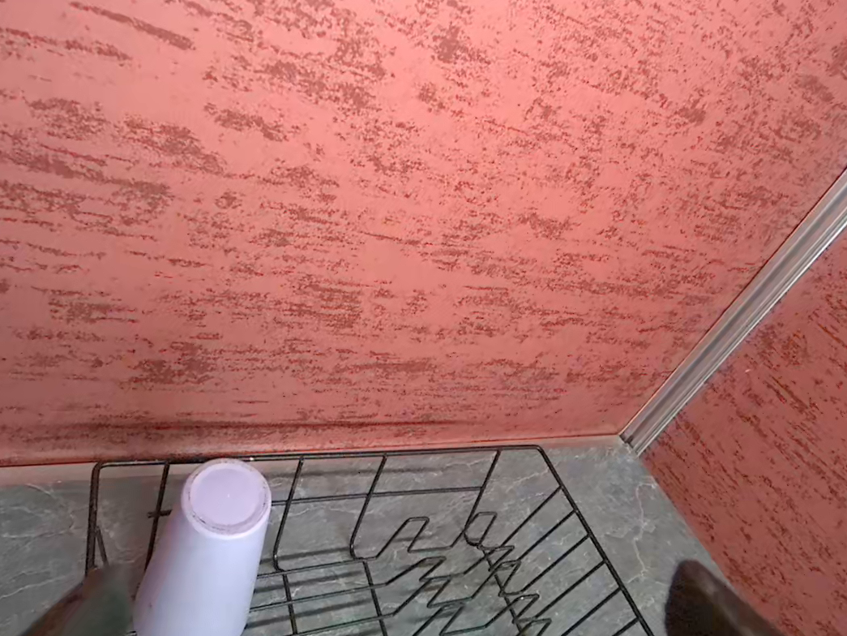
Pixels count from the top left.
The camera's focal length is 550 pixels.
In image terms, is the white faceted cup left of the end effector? yep
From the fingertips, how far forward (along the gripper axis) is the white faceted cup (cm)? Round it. about 18 centimeters
